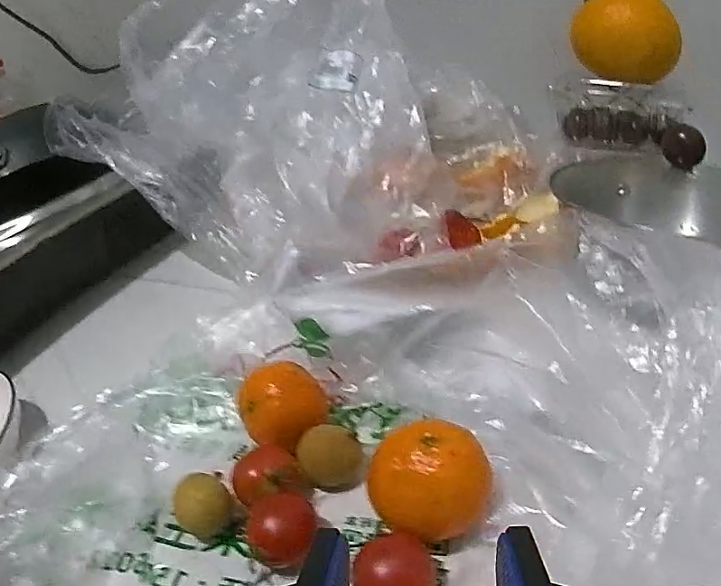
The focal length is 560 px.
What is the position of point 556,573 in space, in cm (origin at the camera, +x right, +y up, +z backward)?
(6.4, -9.1, -15.8)

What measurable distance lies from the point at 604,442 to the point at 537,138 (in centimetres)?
32.8

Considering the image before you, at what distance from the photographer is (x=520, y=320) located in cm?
19.5

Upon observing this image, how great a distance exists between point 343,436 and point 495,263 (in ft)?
0.300

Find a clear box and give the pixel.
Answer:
[619,123]

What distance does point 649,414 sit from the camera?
0.150m

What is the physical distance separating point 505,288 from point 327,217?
172 mm

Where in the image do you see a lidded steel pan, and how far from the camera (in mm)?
(683, 212), 293 mm

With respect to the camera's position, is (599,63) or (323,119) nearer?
(323,119)

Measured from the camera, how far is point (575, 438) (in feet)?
0.603

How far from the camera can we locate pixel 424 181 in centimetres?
35.7

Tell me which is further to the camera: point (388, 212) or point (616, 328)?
point (388, 212)

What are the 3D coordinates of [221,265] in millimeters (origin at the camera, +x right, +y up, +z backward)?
(-116, 25, -458)

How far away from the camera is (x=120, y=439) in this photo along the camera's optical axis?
0.258 meters

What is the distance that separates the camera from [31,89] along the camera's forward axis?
0.753 m

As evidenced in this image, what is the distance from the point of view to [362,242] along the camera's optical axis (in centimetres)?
35.6

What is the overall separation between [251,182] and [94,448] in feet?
0.650

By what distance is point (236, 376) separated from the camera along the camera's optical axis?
27.8cm

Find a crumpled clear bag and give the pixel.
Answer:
[285, 104]

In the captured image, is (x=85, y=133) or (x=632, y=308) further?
(x=85, y=133)
